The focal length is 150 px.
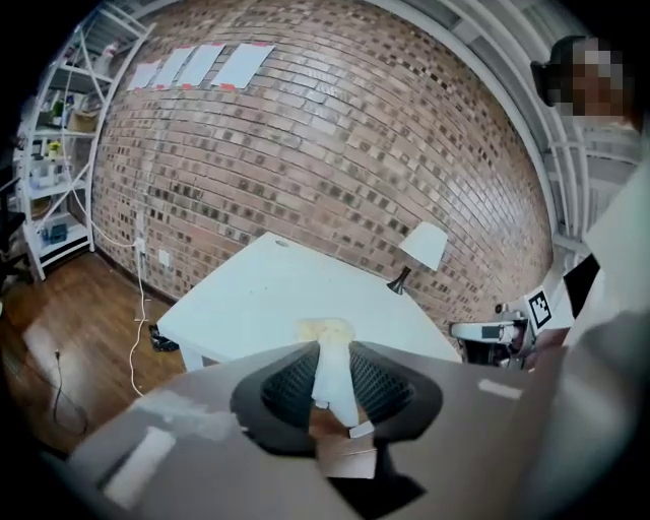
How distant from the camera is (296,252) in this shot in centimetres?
61.2

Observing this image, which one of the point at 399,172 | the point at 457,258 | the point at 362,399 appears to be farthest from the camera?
the point at 457,258

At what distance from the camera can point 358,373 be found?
3.68 inches

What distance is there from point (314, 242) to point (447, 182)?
2.618 feet

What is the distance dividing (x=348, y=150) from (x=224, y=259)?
31.91 inches

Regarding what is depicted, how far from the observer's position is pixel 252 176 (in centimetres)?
58.9

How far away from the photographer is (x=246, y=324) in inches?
8.97

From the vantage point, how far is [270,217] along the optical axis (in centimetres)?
67.0

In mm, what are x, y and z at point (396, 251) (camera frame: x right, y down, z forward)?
(359, -78, 794)

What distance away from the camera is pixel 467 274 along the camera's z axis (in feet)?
3.01

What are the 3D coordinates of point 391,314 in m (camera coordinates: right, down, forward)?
(0.210, 0.168, 0.494)

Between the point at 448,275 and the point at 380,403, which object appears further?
the point at 448,275

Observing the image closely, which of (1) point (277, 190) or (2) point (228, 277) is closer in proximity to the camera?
(2) point (228, 277)

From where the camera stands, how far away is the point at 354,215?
2.305 feet

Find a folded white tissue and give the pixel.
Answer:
[334,375]

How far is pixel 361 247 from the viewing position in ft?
2.52

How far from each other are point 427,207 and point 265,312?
0.87m

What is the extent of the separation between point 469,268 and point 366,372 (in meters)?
1.29
